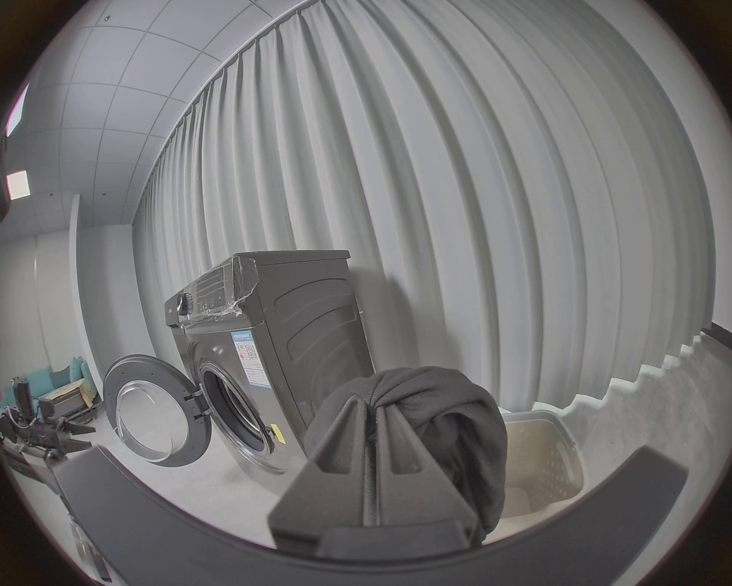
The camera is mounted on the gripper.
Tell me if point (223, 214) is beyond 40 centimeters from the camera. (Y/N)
Y.
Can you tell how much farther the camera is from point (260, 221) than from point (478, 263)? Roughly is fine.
37 centimeters.
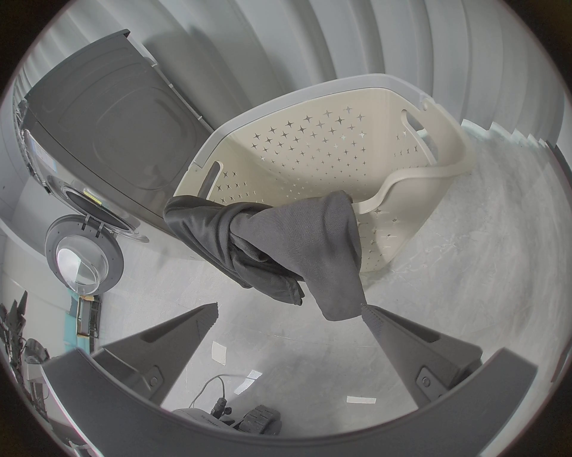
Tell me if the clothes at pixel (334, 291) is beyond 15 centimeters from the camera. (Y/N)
Y.
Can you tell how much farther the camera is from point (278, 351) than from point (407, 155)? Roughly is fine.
17 centimeters.
